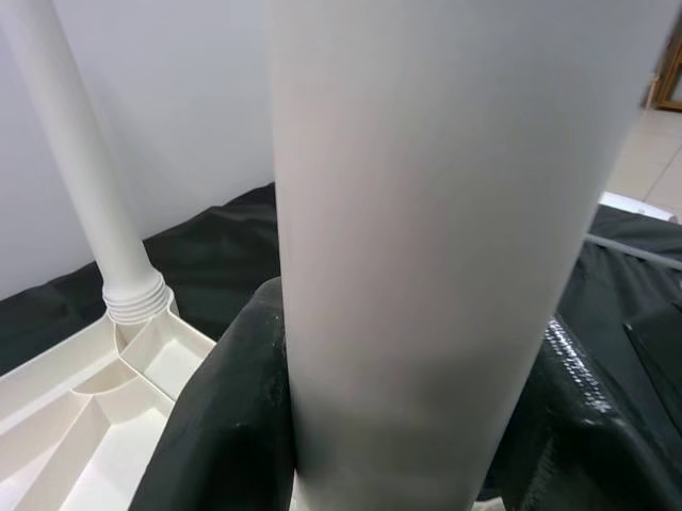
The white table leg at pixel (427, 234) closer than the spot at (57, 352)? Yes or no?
yes
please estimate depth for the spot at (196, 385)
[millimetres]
60 mm
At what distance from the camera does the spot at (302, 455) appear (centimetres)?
6.6 cm
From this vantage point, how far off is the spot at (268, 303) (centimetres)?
7.4 cm
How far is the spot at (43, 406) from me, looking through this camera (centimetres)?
29.9 cm
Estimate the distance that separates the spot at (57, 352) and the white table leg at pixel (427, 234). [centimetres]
34.8 cm
